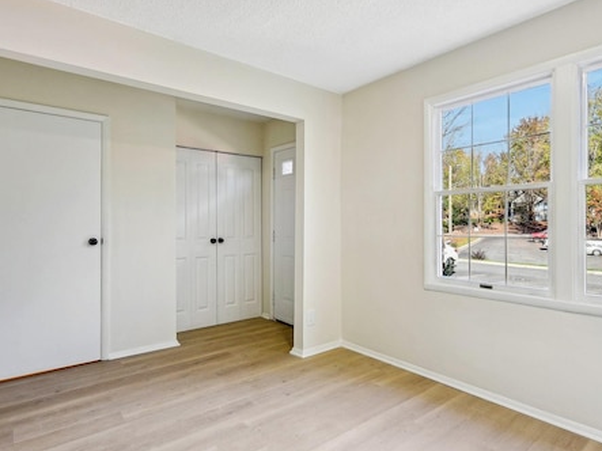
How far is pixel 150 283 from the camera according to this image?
352 cm

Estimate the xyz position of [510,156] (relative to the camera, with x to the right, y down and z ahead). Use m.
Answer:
(1.44, -0.47, 2.46)

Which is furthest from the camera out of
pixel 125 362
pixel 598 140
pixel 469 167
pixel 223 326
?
pixel 223 326

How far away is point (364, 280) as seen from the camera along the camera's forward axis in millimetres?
3427

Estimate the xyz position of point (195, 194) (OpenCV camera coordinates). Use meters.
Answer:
(-1.19, -0.35, 4.22)

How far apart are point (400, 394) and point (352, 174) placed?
1.94 m

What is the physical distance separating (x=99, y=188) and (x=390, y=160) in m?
2.52

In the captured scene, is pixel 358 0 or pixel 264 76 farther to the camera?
pixel 264 76

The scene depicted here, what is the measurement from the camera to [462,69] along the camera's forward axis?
2.63 meters

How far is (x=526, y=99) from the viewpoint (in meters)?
2.38

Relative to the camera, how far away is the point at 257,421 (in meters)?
2.26

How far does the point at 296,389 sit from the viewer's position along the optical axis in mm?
2699

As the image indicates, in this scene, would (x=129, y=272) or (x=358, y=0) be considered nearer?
(x=358, y=0)

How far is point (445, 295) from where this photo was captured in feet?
9.06

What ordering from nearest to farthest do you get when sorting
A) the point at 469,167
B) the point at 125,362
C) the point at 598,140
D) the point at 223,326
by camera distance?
1. the point at 598,140
2. the point at 469,167
3. the point at 125,362
4. the point at 223,326

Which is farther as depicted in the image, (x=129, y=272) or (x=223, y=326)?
(x=223, y=326)

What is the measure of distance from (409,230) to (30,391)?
3.05 metres

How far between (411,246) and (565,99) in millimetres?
1440

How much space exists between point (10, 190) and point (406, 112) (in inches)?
124

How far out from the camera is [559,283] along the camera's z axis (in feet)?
7.06

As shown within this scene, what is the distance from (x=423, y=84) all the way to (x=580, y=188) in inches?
54.2

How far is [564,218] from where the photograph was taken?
2.14 metres

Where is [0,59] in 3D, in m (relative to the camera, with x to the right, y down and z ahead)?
(-2.22, -1.24, 2.81)
